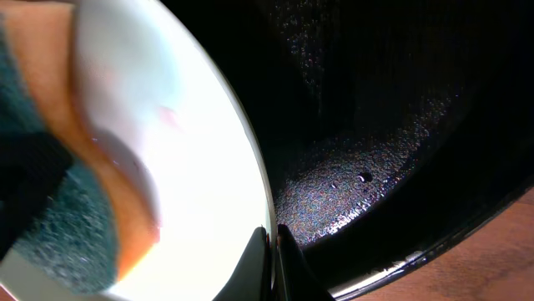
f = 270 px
In the wrist camera image, what side-to-side and up-down translation aligns the tool tip with the black tray @ (376, 100)?
(A) right: 37 millimeters, down: 48 millimeters
(B) left: 37 millimeters, up: 48 millimeters
(C) left: 37 millimeters, down: 48 millimeters
(D) right: 37 millimeters, up: 48 millimeters
D
Estimate depth: the black tray @ (376, 100).
(A) 187 millimeters
(B) 43 millimeters
(C) 391 millimeters
(D) 90 millimeters
D
